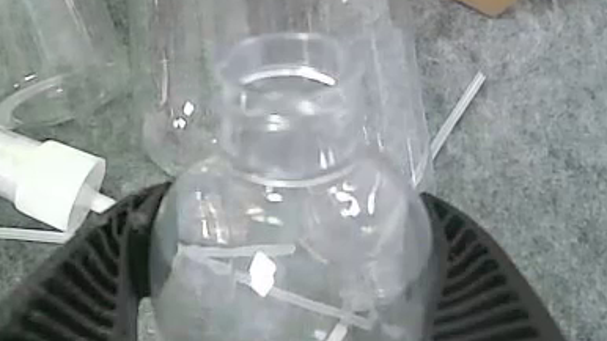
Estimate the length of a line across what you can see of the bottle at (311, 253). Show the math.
Real size ≈ 4.6 cm
Endpoints: (151, 253), (430, 253)
Apparent size = 430 - 151 = 279 px
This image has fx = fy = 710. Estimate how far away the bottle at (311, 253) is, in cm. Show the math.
Distance from the camera = focal length · real size / apparent size = 710 · 4.6 / 279 = 11.7 cm
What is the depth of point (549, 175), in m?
0.232
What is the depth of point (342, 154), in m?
0.122
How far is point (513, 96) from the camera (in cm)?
23.8
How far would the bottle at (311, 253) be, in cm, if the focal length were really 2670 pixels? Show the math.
Distance from the camera = focal length · real size / apparent size = 2670 · 4.6 / 279 = 44.0 cm
